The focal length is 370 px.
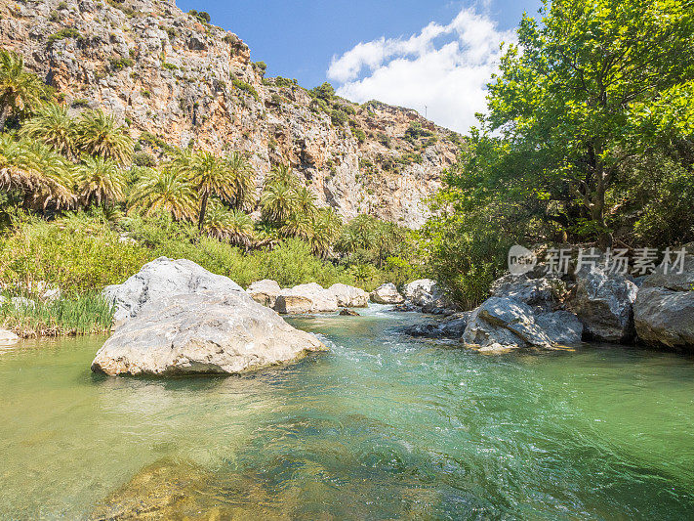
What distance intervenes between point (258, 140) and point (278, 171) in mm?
18323

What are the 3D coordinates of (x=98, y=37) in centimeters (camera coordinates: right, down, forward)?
(-3601, -3215, 5206)

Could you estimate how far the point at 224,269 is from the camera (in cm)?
2475

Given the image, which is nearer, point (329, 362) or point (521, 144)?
point (329, 362)

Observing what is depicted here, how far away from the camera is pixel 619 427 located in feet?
15.6

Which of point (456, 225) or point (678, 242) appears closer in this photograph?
point (678, 242)

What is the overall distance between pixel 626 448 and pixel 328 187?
7167 cm

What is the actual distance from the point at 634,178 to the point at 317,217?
37250mm

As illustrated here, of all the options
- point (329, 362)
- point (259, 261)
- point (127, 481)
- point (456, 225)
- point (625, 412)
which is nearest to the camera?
point (127, 481)

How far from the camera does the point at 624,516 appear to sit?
9.60ft

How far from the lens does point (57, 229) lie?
2114cm

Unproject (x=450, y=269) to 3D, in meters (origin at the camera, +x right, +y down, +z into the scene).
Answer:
(4.54, 0.39, 16.51)

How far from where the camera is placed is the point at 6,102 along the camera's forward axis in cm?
3279

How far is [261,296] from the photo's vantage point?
80.6 feet

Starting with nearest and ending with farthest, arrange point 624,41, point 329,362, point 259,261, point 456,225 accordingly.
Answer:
point 329,362 → point 624,41 → point 456,225 → point 259,261

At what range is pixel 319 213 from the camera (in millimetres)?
49331

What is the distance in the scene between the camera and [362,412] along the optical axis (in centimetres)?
521

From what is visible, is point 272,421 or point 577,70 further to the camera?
point 577,70

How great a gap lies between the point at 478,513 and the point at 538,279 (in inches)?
478

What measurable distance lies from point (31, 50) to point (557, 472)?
71301mm

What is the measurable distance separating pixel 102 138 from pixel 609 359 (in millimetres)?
41615

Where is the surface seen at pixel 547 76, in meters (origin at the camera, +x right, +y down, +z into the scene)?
(6.51, -5.99, 12.32)

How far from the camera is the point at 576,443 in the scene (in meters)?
4.26
